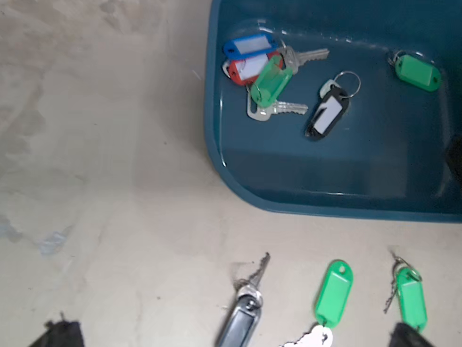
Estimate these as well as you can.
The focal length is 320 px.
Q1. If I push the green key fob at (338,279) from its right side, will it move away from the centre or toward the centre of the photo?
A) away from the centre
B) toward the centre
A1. B

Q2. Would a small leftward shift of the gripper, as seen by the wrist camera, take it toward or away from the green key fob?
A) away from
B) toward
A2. A

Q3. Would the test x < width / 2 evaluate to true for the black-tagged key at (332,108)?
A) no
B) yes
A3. A

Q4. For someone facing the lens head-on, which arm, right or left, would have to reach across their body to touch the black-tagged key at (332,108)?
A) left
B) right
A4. B

